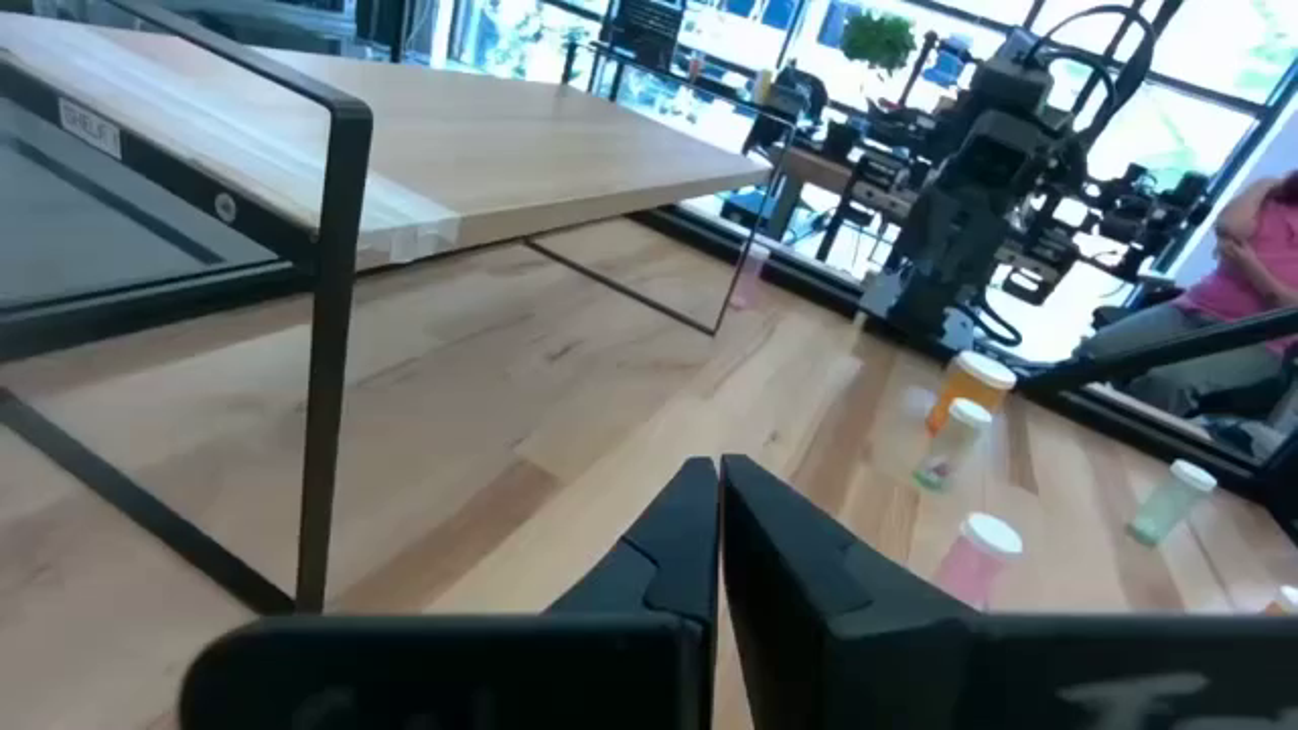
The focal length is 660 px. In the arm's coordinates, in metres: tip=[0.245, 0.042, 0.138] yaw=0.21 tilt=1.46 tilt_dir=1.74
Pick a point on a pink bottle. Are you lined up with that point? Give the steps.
Pink bottle: at (988, 544)
Going straight down, the gripper lands: below the picture
Error right in the picture ≈ 0.180 m
Error up in the picture ≈ 0.145 m
Picture right, in the arm's axes = (cos(yaw), sin(yaw)) = (cos(0.21), sin(0.21)) = (0.978, 0.208)
Picture up, in the arm's axes = (-sin(yaw), cos(yaw)) = (-0.208, 0.978)
Move = error right × picture right + error up × picture up = 0.180 × (0.978, 0.208) + 0.145 × (-0.208, 0.978) = (0.146, 0.179) m
New position = tip + move = (0.245, 0.042) + (0.146, 0.179) = (0.391, 0.221) m
Distance to move = √(0.146² + 0.179²) = 0.231 m
Lined up (within 0.02 m)? 0.231 ≥ 0.02, so no
